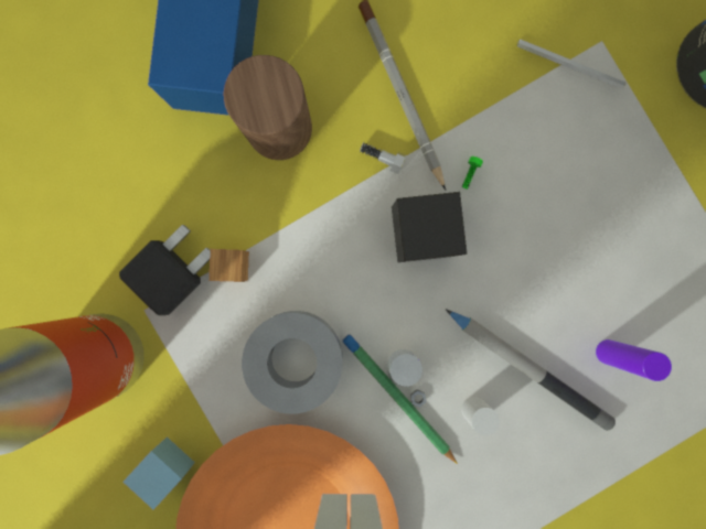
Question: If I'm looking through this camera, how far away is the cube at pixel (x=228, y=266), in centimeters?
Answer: Estimated at 30.0 centimeters.

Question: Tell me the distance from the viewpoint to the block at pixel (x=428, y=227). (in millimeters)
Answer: It's 284 millimeters away.

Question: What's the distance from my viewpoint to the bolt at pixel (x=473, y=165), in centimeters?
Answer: Roughly 31.7 centimeters.

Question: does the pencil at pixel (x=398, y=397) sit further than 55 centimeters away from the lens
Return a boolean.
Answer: false

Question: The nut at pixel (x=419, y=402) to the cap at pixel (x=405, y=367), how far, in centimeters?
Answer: I get 3.3 centimeters.

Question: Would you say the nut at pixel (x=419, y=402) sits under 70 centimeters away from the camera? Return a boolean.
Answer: true

